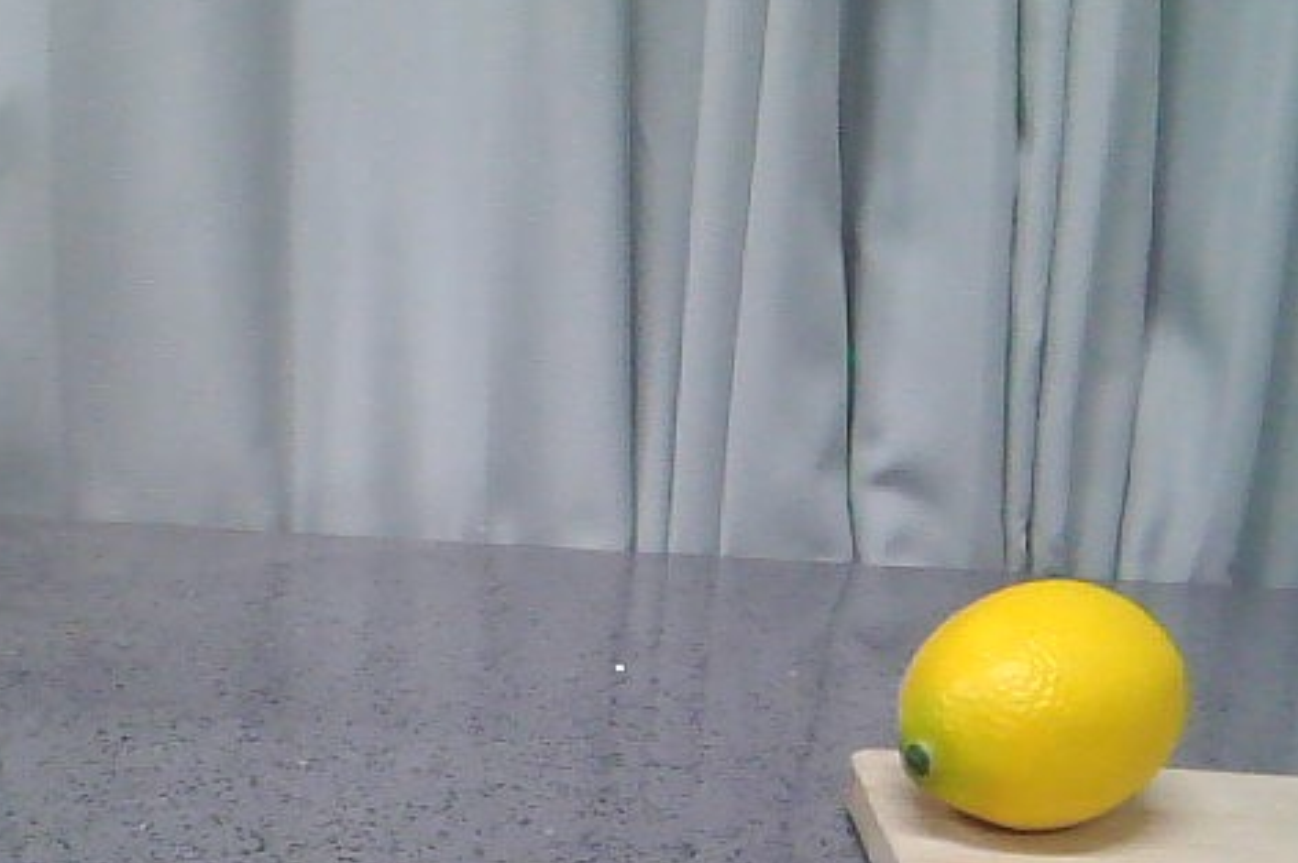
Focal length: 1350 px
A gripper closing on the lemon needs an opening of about eight centimetres.
